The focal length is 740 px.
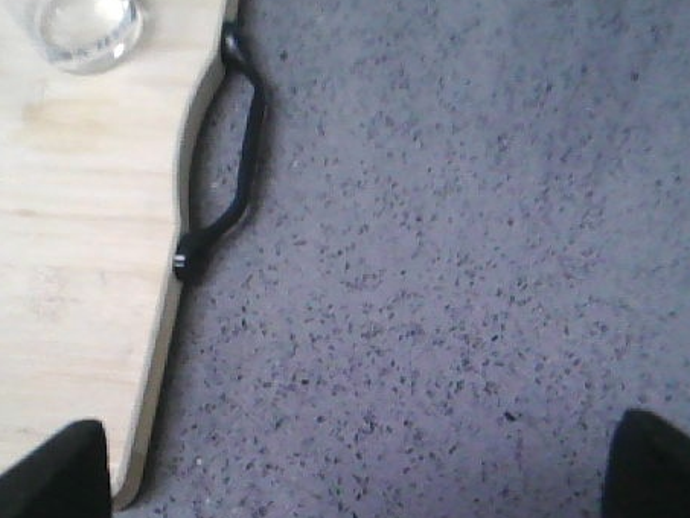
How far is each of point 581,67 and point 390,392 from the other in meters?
0.159

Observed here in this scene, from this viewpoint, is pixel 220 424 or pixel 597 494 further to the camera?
pixel 220 424

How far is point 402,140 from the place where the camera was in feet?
0.995

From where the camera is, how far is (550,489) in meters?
0.242

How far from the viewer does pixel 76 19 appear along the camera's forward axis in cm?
29.4

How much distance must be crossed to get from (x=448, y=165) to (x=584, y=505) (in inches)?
5.31

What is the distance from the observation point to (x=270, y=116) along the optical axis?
0.314 m

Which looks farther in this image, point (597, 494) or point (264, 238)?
point (264, 238)

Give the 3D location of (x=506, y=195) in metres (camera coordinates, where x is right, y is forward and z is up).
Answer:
(0.063, 0.289, 0.025)

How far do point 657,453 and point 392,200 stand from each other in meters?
0.201

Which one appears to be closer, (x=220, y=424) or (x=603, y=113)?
(x=220, y=424)

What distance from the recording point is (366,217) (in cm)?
29.0

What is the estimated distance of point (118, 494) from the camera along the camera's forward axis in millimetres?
238

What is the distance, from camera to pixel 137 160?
0.289m

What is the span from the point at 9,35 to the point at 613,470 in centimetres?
30.3

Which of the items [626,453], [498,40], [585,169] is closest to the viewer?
[626,453]

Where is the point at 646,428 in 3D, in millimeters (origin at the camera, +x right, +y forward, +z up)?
(43, 106, -24)

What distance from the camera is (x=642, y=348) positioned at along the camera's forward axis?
258 millimetres

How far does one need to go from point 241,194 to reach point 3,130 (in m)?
0.099

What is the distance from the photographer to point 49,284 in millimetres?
270

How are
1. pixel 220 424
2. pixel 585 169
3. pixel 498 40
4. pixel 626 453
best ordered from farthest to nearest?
pixel 498 40
pixel 585 169
pixel 220 424
pixel 626 453

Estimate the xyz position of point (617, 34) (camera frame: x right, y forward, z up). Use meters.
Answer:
(0.116, 0.316, 0.095)

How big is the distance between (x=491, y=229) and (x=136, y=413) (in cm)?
14.3
